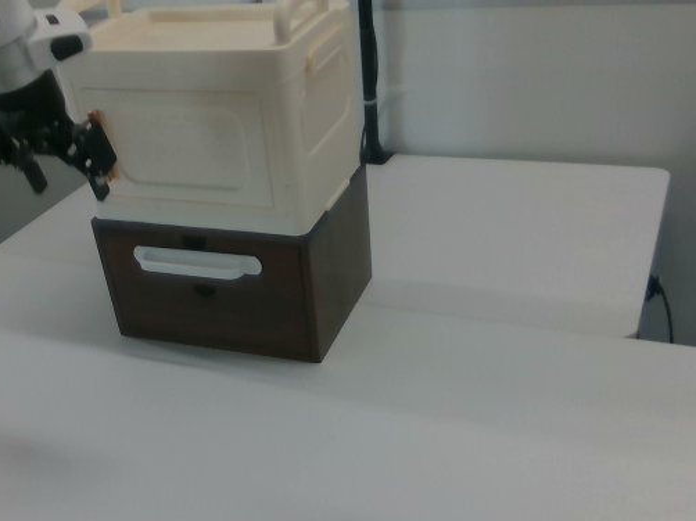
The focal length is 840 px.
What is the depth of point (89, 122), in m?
0.908
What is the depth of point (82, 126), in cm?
90.7
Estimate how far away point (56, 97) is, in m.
0.893
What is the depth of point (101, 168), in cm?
93.4
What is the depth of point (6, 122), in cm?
89.0
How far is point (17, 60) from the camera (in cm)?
82.8
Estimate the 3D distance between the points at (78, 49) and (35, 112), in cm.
8.0
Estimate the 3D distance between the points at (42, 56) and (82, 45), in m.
0.044
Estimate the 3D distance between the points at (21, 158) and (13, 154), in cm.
3.3
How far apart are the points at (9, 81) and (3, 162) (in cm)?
16.3
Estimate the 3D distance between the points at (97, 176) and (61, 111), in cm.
8.5
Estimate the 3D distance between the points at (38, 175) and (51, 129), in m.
0.108
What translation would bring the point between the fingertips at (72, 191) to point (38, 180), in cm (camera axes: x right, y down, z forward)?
-4.2, -1.4, 0.4
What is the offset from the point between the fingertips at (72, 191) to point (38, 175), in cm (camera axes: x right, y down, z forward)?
-4.2, -2.0, 0.2
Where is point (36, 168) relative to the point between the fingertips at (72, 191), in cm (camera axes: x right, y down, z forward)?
-4.3, -2.8, -0.2
